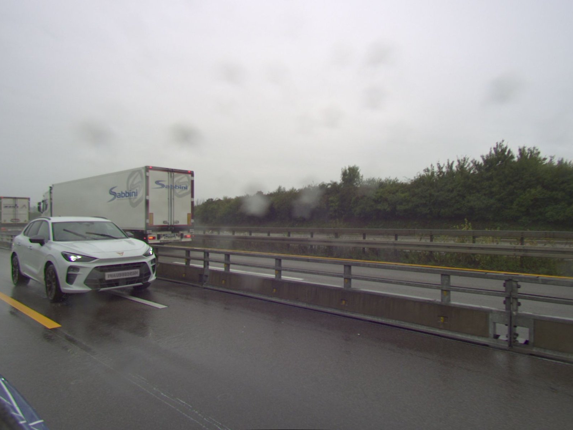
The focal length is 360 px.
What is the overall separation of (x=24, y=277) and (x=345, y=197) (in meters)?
38.1

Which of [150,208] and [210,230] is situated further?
[210,230]

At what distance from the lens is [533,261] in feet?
35.0

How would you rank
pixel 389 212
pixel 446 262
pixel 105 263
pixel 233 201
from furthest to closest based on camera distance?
pixel 233 201, pixel 389 212, pixel 446 262, pixel 105 263

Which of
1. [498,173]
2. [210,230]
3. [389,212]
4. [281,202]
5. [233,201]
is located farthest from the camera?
[233,201]

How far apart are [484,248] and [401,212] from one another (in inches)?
1088

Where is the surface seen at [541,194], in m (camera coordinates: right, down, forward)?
(21.59, -1.71, 29.97)

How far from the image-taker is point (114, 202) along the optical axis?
1884 centimetres

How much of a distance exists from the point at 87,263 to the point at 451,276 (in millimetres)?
8524

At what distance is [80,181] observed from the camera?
22.1 m

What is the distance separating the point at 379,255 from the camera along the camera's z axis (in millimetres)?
13849

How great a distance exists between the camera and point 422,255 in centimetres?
1279

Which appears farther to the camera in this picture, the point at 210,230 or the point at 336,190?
the point at 336,190

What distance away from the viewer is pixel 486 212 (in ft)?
108

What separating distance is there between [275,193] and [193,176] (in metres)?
38.9

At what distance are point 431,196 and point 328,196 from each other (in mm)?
14441

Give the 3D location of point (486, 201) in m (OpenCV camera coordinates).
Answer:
(18.33, -1.16, 32.56)

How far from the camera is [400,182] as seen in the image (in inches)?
1691

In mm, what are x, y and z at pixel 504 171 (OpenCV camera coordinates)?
(19819, -3829, 32304)

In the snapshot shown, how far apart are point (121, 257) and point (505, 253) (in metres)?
10.4

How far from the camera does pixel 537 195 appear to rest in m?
30.0

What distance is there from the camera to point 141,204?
16903mm

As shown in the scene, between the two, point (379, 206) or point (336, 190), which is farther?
point (336, 190)
